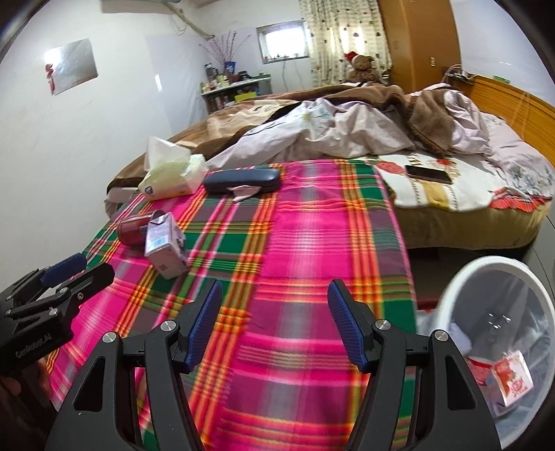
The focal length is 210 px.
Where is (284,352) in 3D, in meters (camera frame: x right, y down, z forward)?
(0.011, 0.102, 0.159)

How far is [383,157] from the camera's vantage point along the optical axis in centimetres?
61.6

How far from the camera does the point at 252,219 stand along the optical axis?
1.001 feet

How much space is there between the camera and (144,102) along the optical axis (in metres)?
1.290

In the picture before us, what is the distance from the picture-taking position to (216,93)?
6.719 ft

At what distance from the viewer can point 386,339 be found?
0.211 ft

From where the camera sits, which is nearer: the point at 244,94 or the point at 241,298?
the point at 241,298

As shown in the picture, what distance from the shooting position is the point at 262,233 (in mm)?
276

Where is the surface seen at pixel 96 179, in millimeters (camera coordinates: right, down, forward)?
(-1159, -342, 1039)

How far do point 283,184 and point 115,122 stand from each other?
152.1cm

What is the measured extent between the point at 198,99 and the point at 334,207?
2.360 metres

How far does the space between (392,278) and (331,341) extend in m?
0.090

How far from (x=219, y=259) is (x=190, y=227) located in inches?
3.83

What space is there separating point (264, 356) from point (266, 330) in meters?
0.025

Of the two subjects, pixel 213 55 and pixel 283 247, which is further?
pixel 213 55

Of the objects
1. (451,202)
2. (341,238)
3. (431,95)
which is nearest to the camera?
(341,238)

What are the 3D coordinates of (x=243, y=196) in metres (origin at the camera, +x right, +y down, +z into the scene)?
(-0.046, -0.056, 0.346)

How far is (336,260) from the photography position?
0.730ft

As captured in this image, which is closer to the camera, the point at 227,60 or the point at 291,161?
the point at 291,161

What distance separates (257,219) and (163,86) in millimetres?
1975

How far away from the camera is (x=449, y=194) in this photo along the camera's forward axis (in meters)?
0.430

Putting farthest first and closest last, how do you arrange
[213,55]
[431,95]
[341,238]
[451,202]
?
[213,55] > [431,95] > [451,202] > [341,238]

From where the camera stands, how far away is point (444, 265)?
51.4cm
